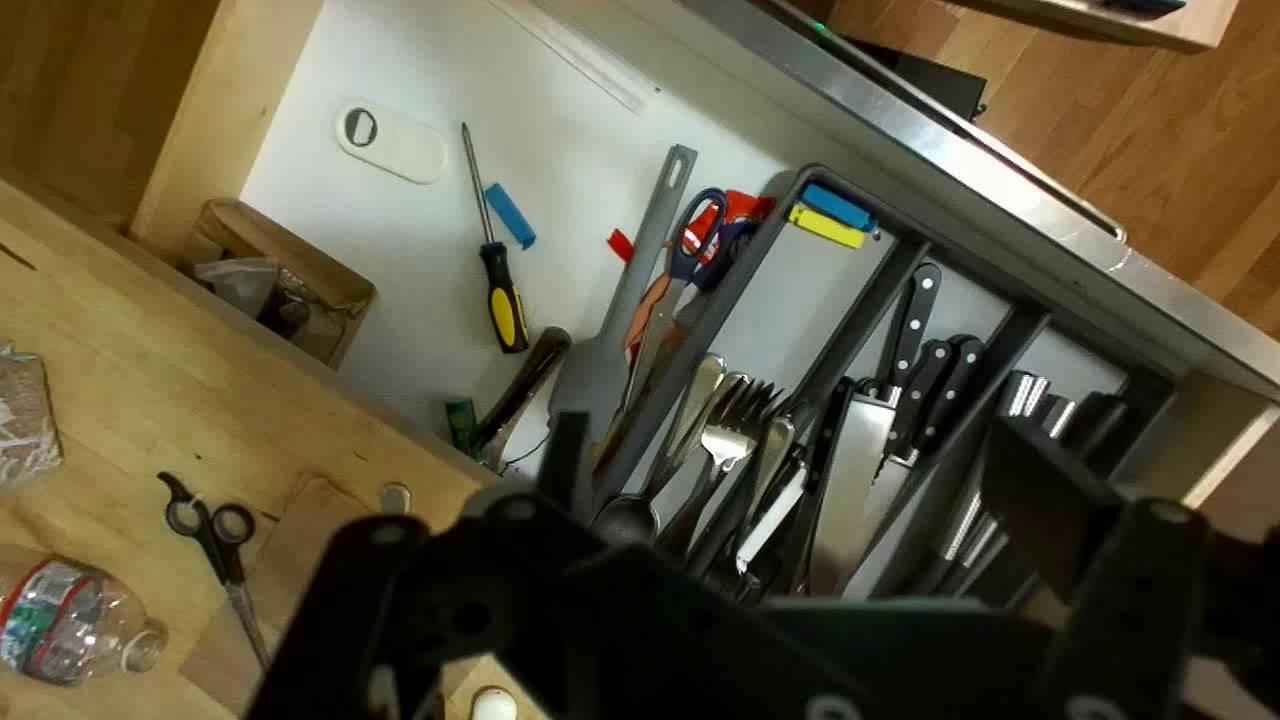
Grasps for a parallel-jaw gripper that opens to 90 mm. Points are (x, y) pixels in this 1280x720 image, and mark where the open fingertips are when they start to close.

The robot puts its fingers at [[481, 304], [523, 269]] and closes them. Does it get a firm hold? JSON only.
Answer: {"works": true}

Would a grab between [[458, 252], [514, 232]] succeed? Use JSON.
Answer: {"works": false, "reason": "slips"}

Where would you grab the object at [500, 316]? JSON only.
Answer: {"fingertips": [[481, 303], [531, 293]]}

